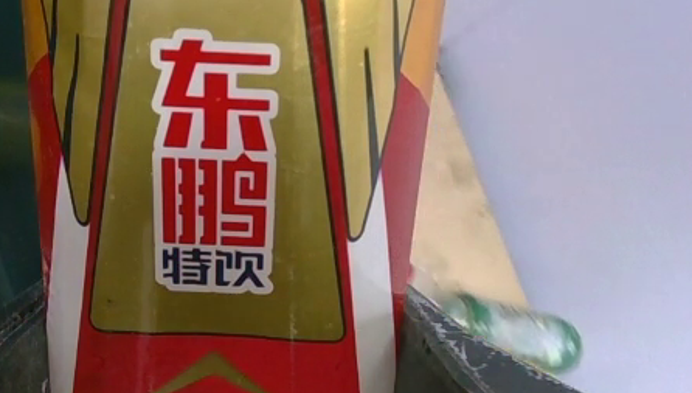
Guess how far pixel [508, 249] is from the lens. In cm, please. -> 89.5 cm
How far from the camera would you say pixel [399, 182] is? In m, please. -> 0.102 m
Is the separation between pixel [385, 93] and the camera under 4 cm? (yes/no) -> no
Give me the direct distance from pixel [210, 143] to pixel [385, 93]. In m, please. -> 0.026 m
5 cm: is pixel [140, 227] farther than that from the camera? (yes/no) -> yes
